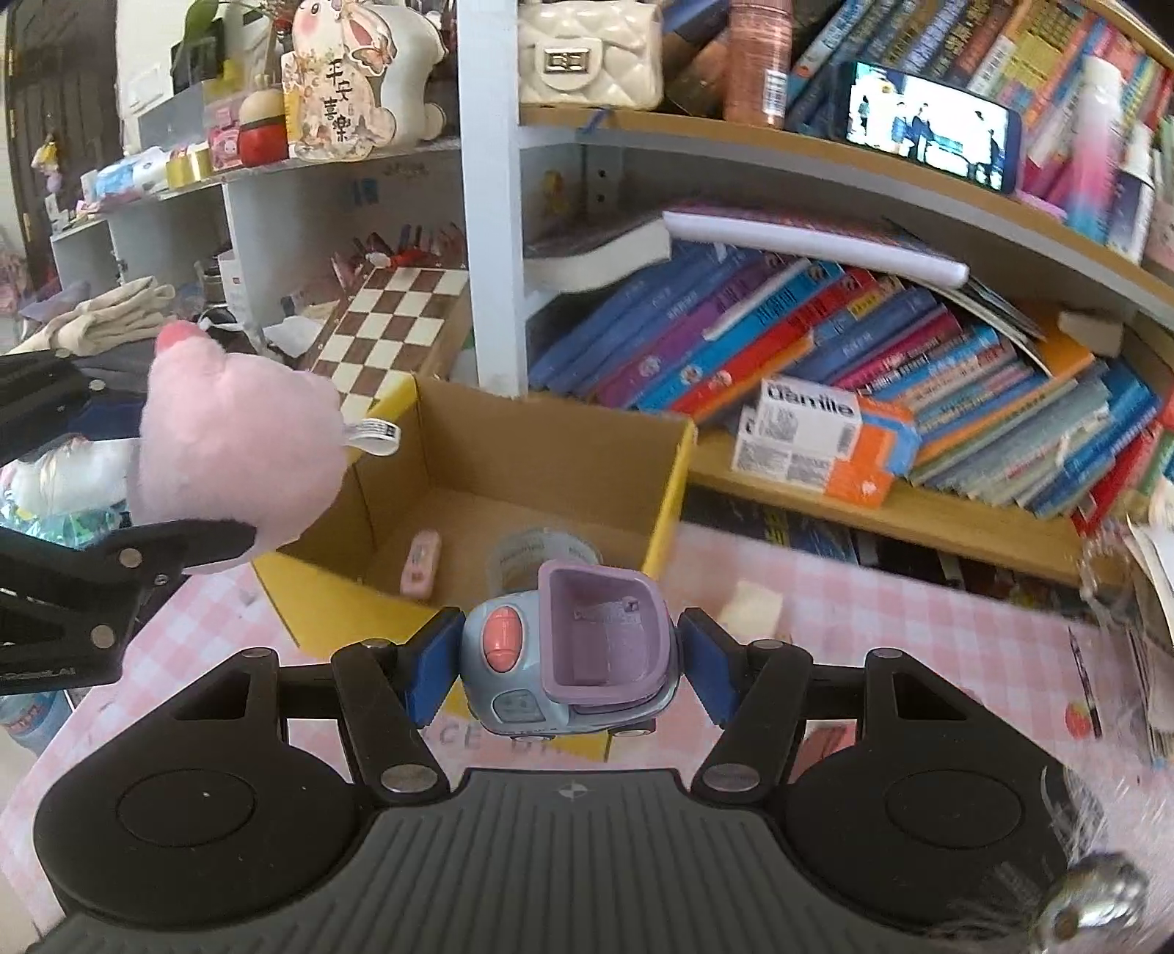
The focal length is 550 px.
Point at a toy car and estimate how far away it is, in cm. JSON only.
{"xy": [577, 654], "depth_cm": 12.3}
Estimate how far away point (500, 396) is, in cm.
42.5
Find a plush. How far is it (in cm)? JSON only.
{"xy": [242, 439], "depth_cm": 14.3}
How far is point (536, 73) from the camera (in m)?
0.309
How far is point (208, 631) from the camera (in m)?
0.364
